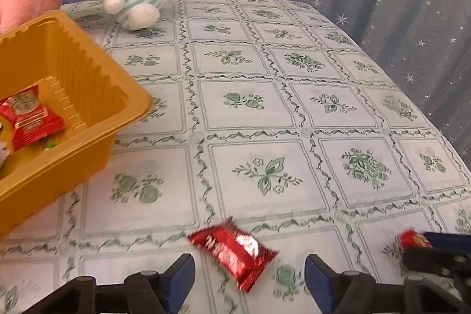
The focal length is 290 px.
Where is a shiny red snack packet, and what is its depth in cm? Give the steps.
Location: (233, 251)
Endpoints: (202, 228), (261, 273)
Size in the image = √((261 - 202)² + (273 - 228)²) = 74 px
Physical size ≈ 4.8 cm
Distance from the camera = focal length × physical size / size in the image = 290 × 4.8 / 74 = 18.8 cm
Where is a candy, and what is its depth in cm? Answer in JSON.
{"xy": [411, 239], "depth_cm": 18.6}
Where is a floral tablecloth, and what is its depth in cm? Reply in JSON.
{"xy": [297, 128], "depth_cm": 26.7}
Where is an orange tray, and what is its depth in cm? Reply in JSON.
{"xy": [73, 57], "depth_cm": 20.1}
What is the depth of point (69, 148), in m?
0.13
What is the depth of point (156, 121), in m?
0.24
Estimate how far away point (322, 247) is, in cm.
20.2
